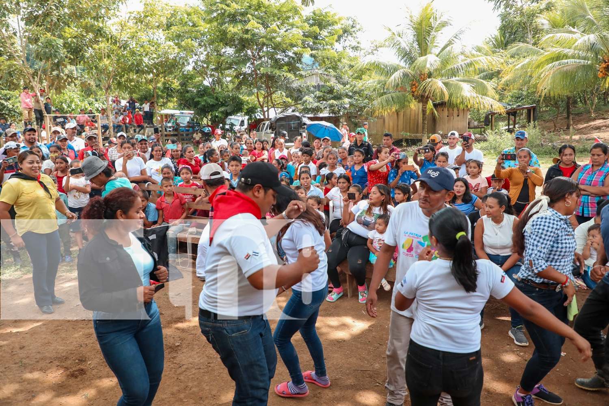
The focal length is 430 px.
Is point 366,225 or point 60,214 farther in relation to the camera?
point 60,214

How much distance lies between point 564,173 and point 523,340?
9.80 ft

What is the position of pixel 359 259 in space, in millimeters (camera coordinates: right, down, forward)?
(724, 740, 5629)

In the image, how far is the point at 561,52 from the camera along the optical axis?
15.4m

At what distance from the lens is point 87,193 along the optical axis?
705cm

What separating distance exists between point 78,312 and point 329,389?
3563 millimetres

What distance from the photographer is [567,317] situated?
335 centimetres

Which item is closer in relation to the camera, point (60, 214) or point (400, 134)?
point (60, 214)

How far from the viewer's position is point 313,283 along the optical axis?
334 cm

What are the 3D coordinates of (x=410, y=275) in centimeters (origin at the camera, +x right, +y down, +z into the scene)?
(60, 41, 244)

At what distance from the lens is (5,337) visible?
491 cm

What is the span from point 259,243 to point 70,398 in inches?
109

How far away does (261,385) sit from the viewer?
97.0 inches

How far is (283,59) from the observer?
21.7 meters

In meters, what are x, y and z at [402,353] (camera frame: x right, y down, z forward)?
(0.73, 1.11, 3.16)

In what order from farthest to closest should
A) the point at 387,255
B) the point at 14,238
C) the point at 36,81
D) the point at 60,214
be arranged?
1. the point at 36,81
2. the point at 60,214
3. the point at 14,238
4. the point at 387,255

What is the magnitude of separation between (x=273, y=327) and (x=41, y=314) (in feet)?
9.90

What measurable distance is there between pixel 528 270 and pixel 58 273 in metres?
6.70

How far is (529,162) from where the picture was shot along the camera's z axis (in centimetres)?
657

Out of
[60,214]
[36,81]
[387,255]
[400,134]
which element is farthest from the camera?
[400,134]

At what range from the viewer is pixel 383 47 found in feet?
76.1

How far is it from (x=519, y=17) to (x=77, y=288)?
2940 centimetres

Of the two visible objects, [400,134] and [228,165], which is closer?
[228,165]
